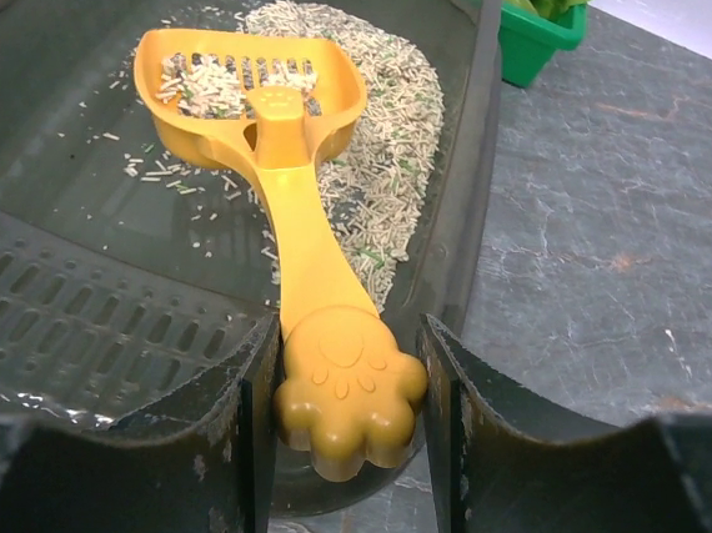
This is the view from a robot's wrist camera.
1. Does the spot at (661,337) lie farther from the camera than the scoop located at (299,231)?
yes
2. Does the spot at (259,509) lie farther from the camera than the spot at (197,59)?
no
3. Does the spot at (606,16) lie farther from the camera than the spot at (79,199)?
yes
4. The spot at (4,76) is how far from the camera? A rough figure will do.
0.25 m
